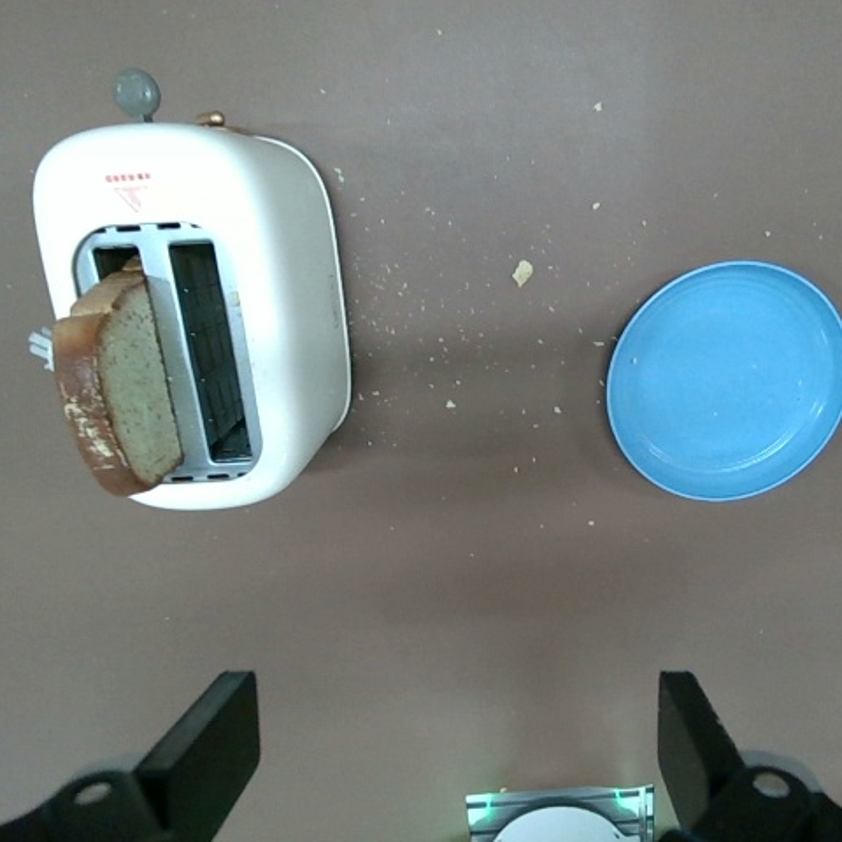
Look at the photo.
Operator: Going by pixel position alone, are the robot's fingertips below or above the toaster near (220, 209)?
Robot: Below.
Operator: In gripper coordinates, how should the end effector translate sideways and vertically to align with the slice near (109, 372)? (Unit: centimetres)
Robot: Left: 18.4 cm / up: 7.5 cm.
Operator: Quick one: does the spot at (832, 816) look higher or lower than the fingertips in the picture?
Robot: Lower.
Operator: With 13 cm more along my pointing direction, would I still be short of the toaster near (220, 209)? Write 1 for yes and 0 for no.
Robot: 1
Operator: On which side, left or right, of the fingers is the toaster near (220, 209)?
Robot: Left.
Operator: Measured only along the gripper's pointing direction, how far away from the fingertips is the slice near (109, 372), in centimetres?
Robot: About 17.4 cm.
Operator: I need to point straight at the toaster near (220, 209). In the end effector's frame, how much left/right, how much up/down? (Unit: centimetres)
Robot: Left: 14.3 cm / up: 16.2 cm.
